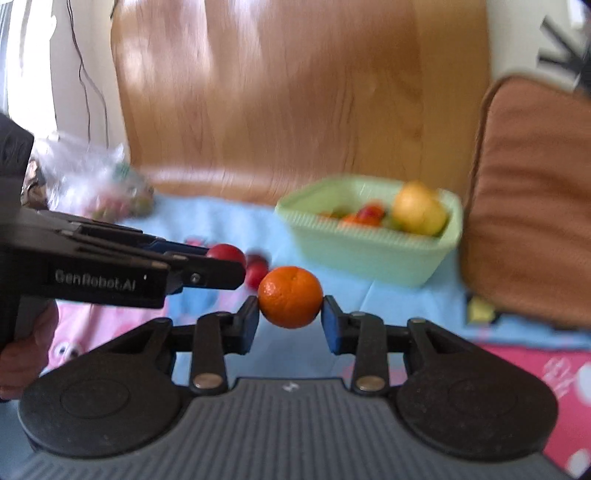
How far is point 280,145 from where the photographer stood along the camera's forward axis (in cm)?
40.9

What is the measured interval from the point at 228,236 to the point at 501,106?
372 millimetres

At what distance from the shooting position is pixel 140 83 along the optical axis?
0.48 metres

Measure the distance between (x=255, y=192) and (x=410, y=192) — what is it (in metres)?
0.25

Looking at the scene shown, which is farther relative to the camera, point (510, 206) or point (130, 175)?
point (130, 175)

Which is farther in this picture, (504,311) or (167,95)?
(167,95)

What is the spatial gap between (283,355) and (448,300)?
14.2 cm

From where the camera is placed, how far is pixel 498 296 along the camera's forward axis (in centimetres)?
18.0

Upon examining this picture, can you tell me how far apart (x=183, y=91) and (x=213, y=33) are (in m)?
0.13

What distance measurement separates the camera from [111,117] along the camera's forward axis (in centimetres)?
59.5

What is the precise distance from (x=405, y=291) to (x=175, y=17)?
572 mm

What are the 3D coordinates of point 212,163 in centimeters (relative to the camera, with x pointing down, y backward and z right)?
(-14.3, -49.5, -14.5)

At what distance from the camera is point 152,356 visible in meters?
0.06

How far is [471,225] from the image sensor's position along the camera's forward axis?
0.29 metres

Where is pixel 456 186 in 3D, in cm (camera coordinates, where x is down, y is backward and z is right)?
(-6.8, -30.8, 21.7)

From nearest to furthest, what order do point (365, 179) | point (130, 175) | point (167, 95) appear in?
point (365, 179)
point (130, 175)
point (167, 95)

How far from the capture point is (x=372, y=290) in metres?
0.22

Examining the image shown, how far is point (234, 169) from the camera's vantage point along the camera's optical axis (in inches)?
18.71

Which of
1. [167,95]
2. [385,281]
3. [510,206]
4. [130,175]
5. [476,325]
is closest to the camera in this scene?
[476,325]

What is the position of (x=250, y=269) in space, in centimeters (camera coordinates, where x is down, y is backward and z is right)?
(2.6, -23.2, -3.3)

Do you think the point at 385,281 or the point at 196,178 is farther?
the point at 196,178

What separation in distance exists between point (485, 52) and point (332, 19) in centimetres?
19.1

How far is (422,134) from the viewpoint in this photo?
303mm
